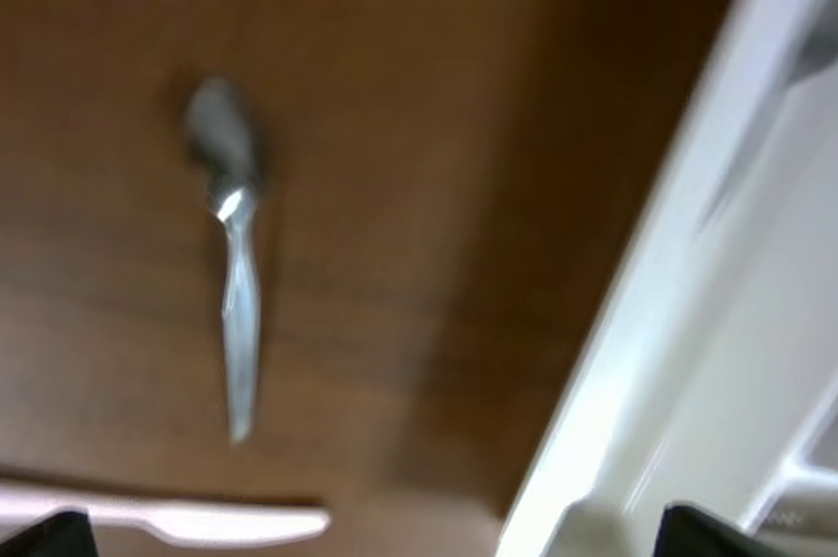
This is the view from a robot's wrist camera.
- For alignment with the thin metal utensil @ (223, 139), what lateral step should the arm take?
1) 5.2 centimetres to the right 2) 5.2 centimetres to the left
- 2
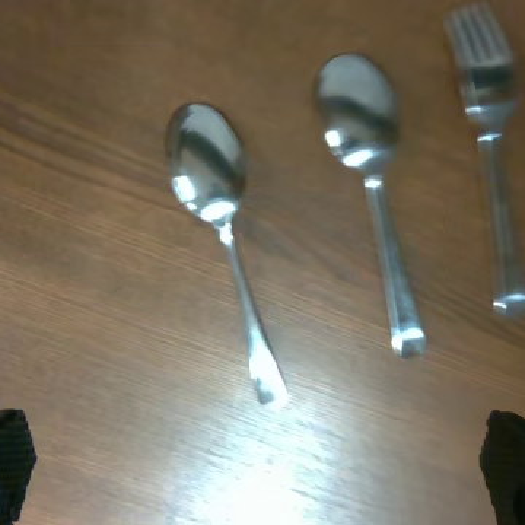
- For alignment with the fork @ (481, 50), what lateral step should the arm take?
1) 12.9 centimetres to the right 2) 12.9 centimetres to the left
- 1
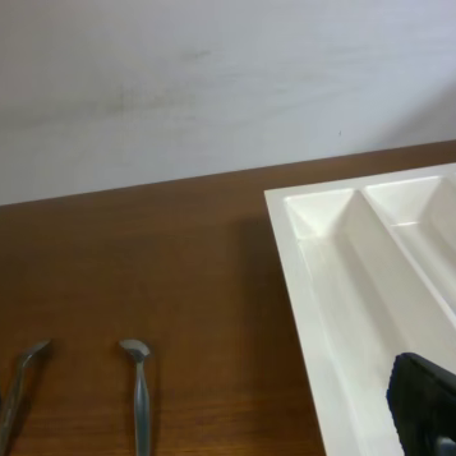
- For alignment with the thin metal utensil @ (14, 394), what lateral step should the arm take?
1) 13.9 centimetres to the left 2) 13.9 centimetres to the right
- 1
